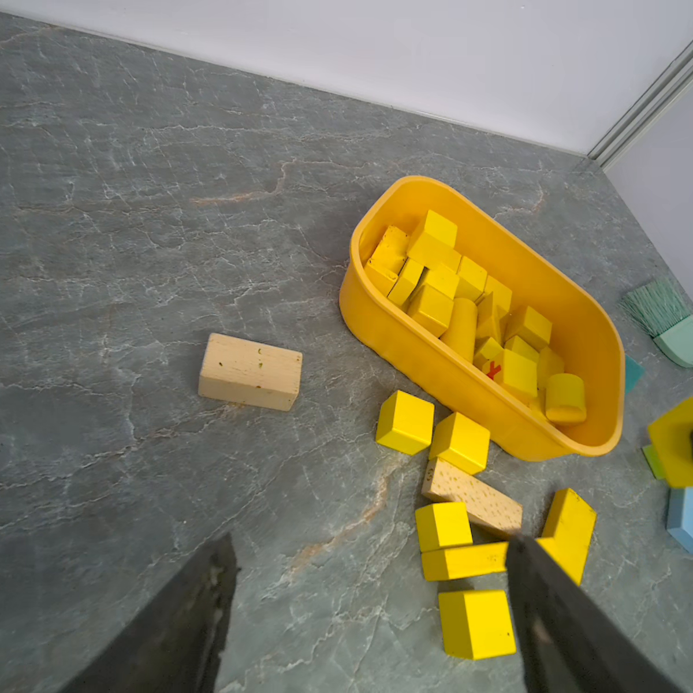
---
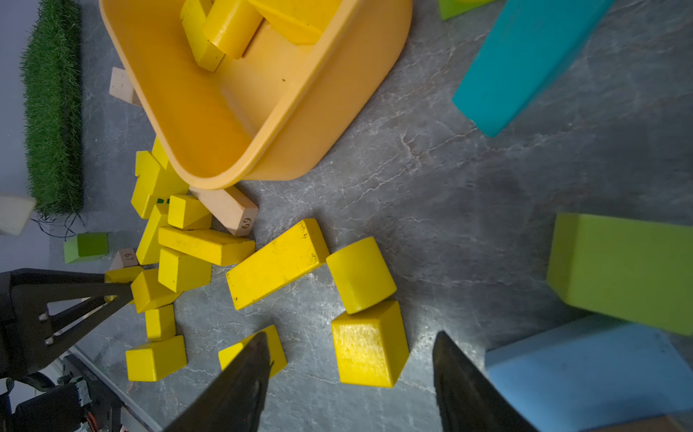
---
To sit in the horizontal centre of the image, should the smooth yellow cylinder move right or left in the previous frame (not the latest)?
Left

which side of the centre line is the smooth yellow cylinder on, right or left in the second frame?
Left

